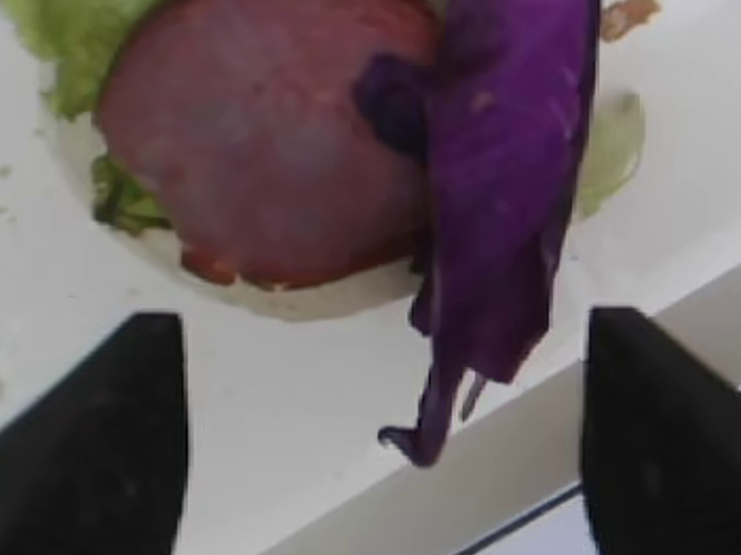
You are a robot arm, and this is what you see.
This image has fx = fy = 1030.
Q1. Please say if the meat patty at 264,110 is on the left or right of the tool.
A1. left

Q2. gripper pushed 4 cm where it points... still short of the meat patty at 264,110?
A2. yes

